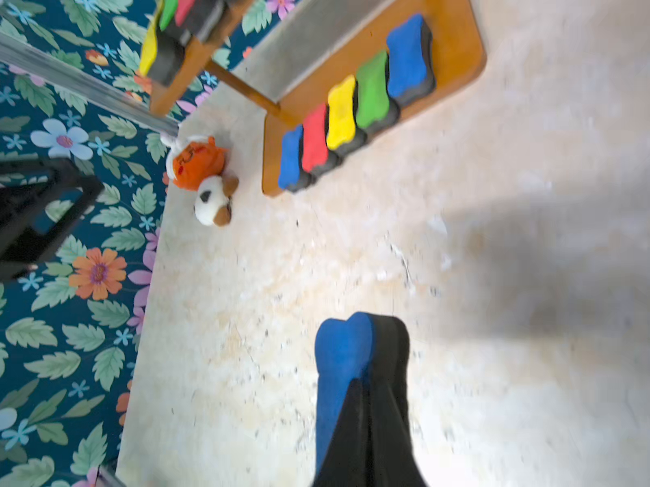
Q1. please estimate depth for the single eraser seen at (343, 341)
Answer in cm.
A1. approx. 9.7cm

Q2. What is the distance between the spot at (543, 77) and the single eraser seen at (343, 341), measured point to point in cm?
A2. approx. 21.7cm

Q3. Range to the spot at (294, 443) in cm?
A3. approx. 27.2cm

Q4. How far away does the spot at (302, 173) sit from the point where this was shot in cm?
A4. approx. 30.2cm

